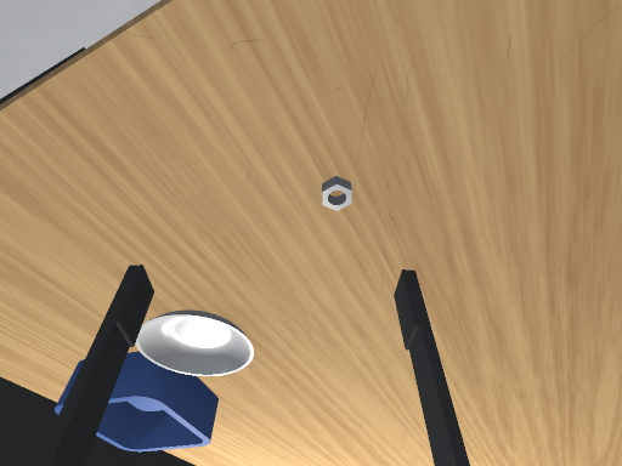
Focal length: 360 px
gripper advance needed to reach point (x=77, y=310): 7 centimeters.
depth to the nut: 21 centimeters.
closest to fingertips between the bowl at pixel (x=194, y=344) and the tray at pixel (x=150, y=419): The bowl.
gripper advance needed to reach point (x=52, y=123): 8 centimeters.
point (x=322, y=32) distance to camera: 15 centimeters.
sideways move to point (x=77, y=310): Left 17 centimeters.
